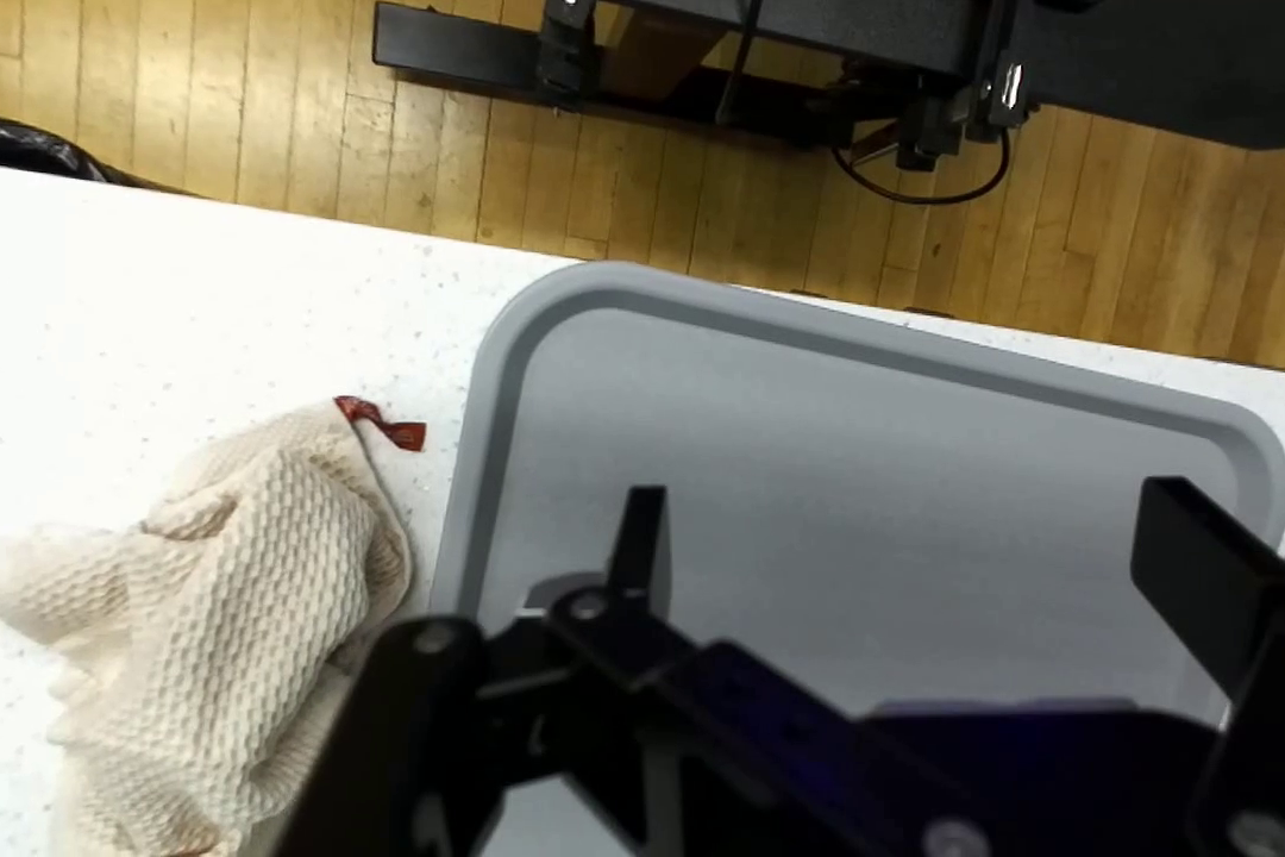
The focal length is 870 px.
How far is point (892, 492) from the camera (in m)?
0.42
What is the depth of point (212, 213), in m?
0.33
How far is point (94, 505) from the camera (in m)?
0.34
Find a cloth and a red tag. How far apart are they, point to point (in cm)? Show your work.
Cloth: at (205, 611), depth ≈ 28.4 cm
Red tag: at (406, 432), depth ≈ 36.2 cm
Offset in the image plane ≈ 6.7 cm
Depth offset = 36.2 − 28.4 = 7.8 cm
Total distance = √(offset in the image plane² + depth offset²) = √(6.7² + 7.8²) = 10.3 cm
